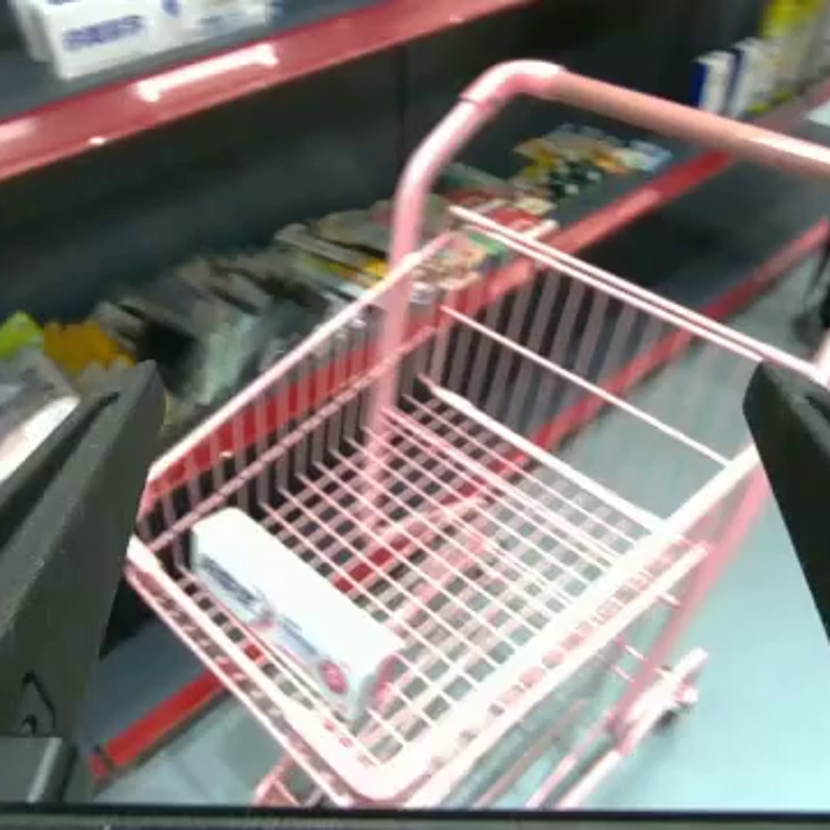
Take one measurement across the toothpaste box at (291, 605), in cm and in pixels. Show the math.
Physical span ≈ 7.1 cm
Edges: (261, 639), (319, 576)
Span in the image = √((319 - 261)² + (639 - 576)²) = 86 px
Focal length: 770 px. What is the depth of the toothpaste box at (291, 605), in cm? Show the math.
Distance = focal length · physical span / span in the image = 770 · 7.1 / 86 = 63.6 cm
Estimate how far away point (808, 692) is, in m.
1.225
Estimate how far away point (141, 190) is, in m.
1.024
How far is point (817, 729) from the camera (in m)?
1.192
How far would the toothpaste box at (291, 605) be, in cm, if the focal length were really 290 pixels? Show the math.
Distance = focal length · physical span / span in the image = 290 · 7.1 / 86 = 23.9 cm
